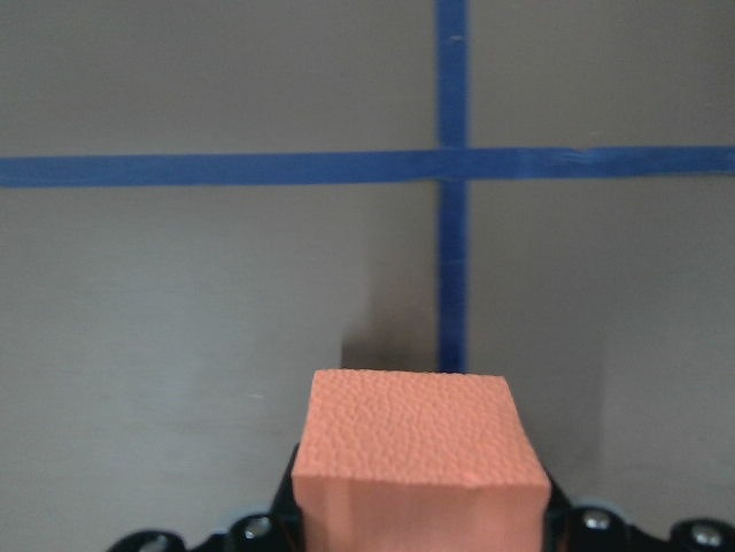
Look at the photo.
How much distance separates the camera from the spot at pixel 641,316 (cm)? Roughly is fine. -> 18 cm
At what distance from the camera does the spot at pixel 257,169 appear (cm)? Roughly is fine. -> 17 cm
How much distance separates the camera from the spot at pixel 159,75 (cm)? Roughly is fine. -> 17 cm
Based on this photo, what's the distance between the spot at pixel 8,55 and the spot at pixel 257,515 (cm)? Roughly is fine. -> 16 cm
